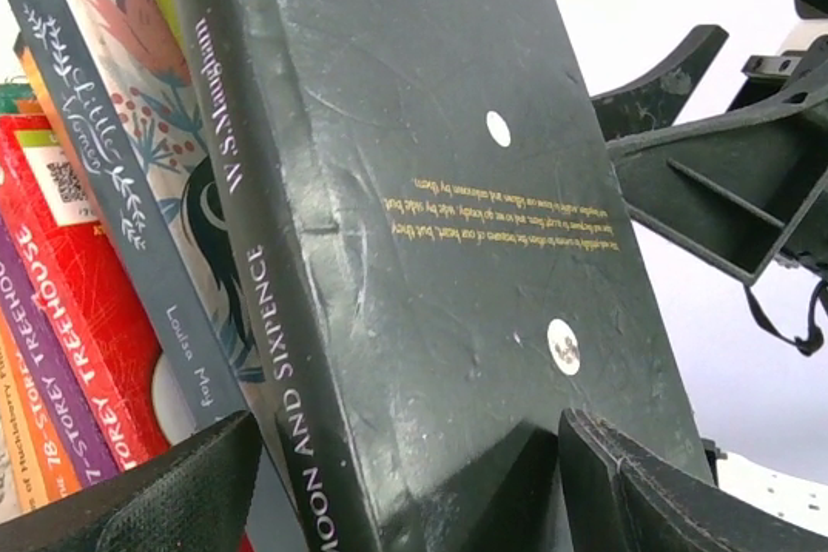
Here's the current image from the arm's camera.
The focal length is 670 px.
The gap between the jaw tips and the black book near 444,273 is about 0.04 meters.
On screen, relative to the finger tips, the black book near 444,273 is higher.
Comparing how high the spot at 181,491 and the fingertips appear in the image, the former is lower.
